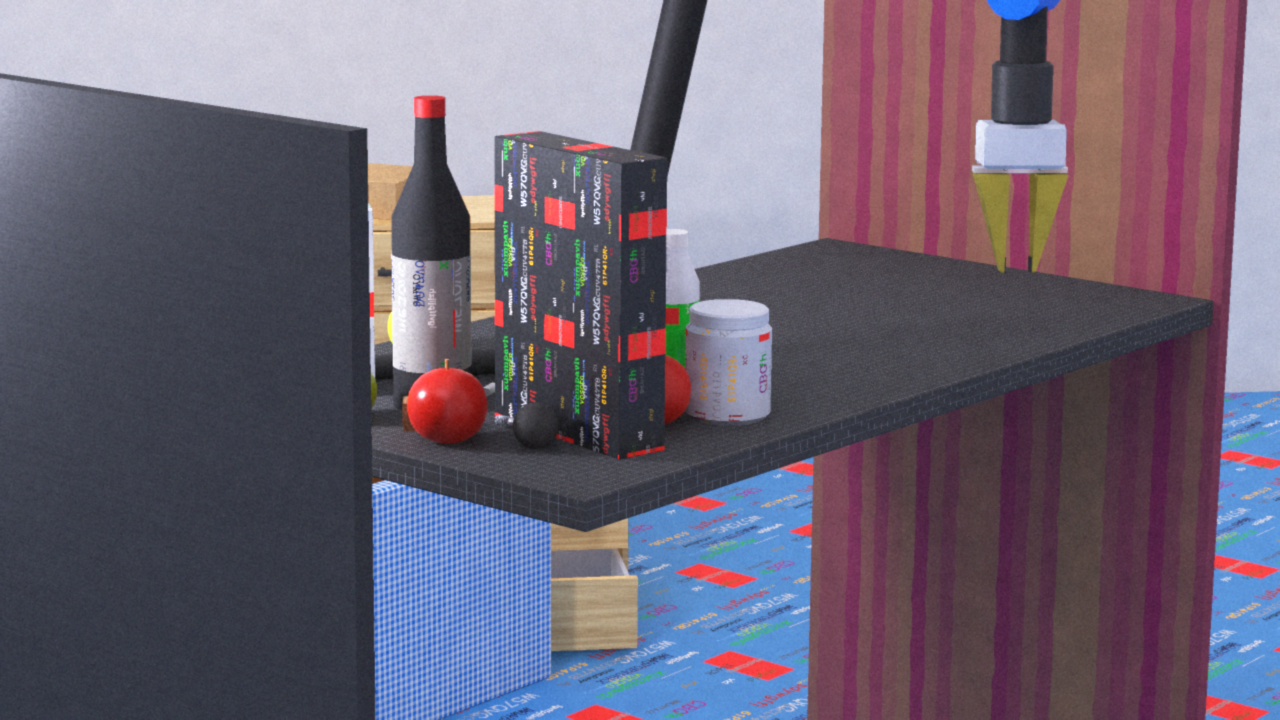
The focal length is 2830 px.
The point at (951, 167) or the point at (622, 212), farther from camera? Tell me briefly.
Probably the point at (951, 167).
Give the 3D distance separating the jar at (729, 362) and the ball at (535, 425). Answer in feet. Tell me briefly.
0.7 ft
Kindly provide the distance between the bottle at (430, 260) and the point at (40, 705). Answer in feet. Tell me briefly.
About 1.8 ft.
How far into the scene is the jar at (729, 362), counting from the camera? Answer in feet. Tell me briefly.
Somewhere near 8.8 ft.
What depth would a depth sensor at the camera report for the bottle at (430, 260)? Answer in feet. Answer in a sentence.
The camera is 8.8 ft from the bottle at (430, 260).
